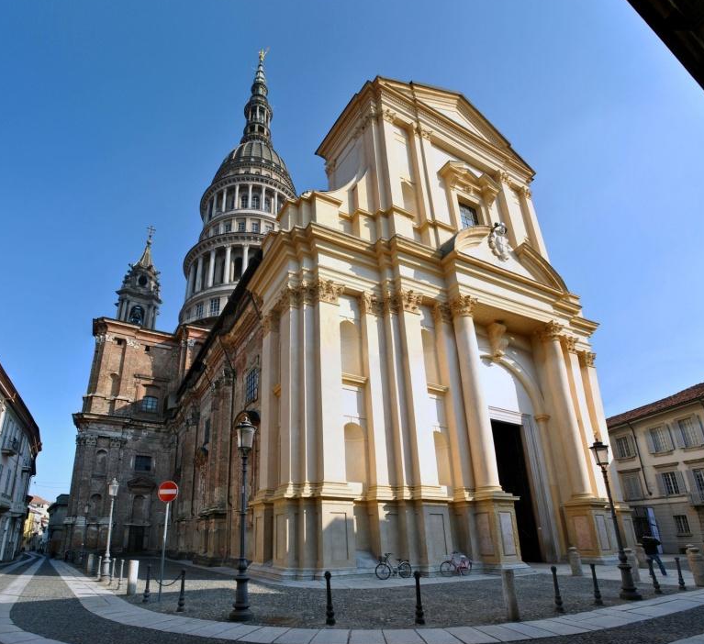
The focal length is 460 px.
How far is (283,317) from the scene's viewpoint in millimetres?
16146

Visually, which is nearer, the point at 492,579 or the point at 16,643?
the point at 16,643

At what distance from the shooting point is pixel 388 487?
45.8 feet

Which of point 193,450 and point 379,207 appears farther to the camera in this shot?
point 193,450

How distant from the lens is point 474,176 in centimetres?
2284

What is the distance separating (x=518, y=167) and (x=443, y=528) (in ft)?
66.6

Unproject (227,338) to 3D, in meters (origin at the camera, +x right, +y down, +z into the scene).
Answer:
(-6.89, 0.88, 25.16)

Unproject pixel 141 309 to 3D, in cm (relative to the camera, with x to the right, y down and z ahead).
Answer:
(-2384, -143, 5158)

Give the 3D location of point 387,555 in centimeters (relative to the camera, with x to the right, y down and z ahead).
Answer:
(100, 654, 1281)

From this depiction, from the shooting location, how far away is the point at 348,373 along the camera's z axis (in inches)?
602

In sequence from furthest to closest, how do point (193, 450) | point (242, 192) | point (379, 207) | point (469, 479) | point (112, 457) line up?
point (242, 192), point (112, 457), point (193, 450), point (379, 207), point (469, 479)

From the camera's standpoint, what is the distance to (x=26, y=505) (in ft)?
146

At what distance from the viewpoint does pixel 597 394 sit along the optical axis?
72.1 feet

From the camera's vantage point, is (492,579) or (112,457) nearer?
(492,579)

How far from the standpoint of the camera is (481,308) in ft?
60.5

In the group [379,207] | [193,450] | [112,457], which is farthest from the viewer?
[112,457]

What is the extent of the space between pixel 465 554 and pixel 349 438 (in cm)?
496

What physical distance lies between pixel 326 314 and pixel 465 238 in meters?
7.37

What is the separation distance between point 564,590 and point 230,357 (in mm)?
19426

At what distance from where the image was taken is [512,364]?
19.7m

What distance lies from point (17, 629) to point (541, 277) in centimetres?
2120

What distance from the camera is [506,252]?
20.3 m

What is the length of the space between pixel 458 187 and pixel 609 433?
26070 mm
